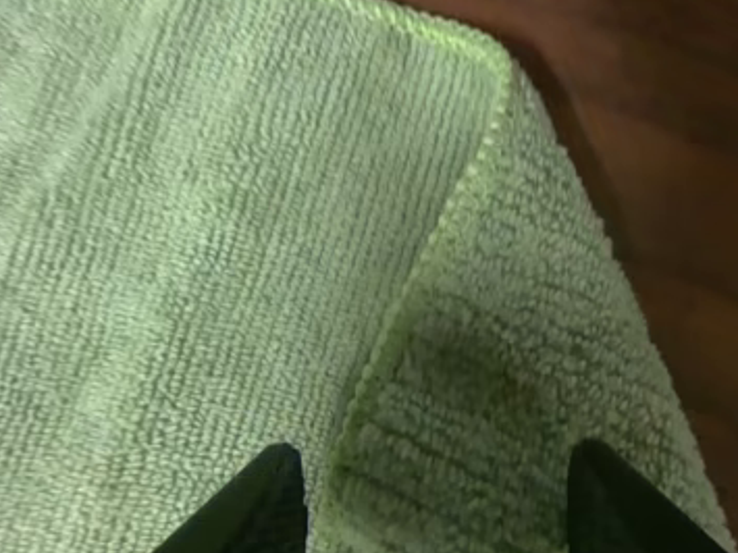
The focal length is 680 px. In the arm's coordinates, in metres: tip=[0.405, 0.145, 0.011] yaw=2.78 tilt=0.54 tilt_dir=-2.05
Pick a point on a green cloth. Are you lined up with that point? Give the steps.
Green cloth: at (188, 229)
Going straight down, the gripper lands at: (423, 483)
Error right in the picture ≈ -0.040 m
Error up in the picture ≈ 0.040 m
Picture right, in the arm's axes = (cos(yaw), sin(yaw)) = (cos(2.78), sin(2.78)) = (-0.935, 0.354)
Picture up, in the arm's axes = (-sin(yaw), cos(yaw)) = (-0.354, -0.935)
Move = error right * picture right + error up * picture up = -0.040 * (-0.935, 0.354) + 0.040 * (-0.354, -0.935) = (0.023, -0.052) m
Goal = tip + move = (0.405, 0.145) + (0.023, -0.052) = (0.428, 0.093) m
Length of the move = sqrt(0.023^2 + (-0.052)^2) = 0.057 m
Lined up (within 0.02 m)? 0.057 >= 0.02, so no
